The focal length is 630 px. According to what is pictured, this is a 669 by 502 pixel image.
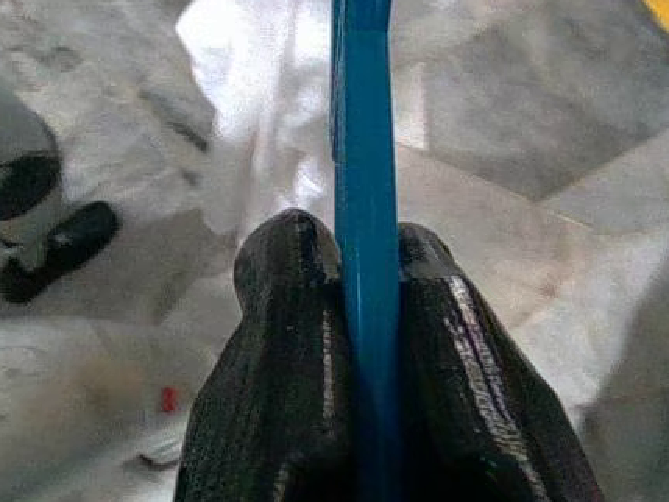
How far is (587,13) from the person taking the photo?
1.032 m

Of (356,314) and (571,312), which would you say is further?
(571,312)

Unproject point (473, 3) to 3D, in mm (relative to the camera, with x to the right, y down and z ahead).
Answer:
(222, -398, 1016)

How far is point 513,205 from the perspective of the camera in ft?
3.046

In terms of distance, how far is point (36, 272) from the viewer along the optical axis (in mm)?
805

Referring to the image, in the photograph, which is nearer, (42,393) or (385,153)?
(385,153)

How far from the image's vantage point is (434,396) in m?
0.062

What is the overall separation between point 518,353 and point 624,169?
3.253ft

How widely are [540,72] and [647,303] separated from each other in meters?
0.380

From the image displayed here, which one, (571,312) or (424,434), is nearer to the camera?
(424,434)

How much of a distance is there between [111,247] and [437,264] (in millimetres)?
841

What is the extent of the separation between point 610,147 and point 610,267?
0.188 meters

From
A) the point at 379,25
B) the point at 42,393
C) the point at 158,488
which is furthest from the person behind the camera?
the point at 158,488

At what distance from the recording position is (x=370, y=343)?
0.225ft

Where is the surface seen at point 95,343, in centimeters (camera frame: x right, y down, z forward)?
(-11.8, 4.6, 31.1)

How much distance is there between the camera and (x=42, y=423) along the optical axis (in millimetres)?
275

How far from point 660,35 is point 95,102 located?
896 millimetres

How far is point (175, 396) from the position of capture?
359 millimetres

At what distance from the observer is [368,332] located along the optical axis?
6.9cm

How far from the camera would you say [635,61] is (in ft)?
3.327

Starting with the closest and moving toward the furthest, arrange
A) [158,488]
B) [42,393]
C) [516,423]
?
[516,423]
[42,393]
[158,488]

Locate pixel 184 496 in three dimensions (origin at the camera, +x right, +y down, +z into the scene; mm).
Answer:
(-14, 22, 58)

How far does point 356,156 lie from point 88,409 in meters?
0.260
